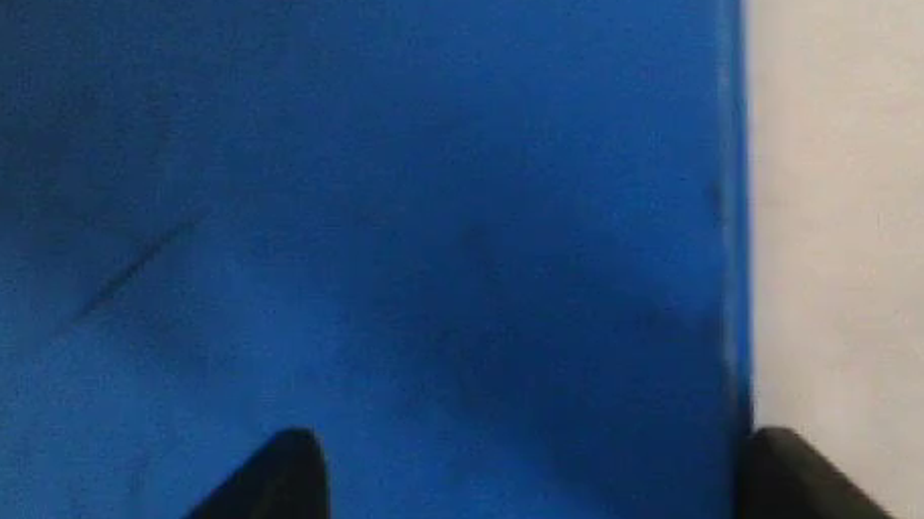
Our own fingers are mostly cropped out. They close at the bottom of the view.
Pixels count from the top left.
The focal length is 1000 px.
[INFO] the blue cover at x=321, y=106 fingertip range: 6.3cm.
